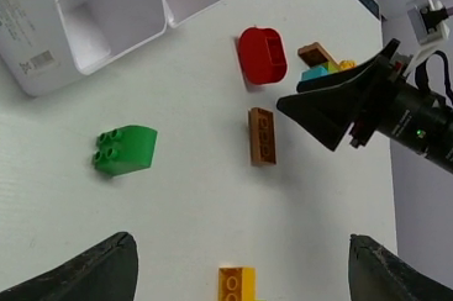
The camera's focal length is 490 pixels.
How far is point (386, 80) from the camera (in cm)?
45.4
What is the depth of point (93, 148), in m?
0.389
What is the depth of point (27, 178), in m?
0.343
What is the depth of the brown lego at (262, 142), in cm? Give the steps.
Actual size ≈ 6.5 cm
Edge pixels: (260, 108), (264, 164)
Size in pixels = √((264 − 260)² + (164 − 108)²) = 56 px
Depth = focal length × actual size / size in pixels = 490 × 6.5 / 56 = 56.9 cm
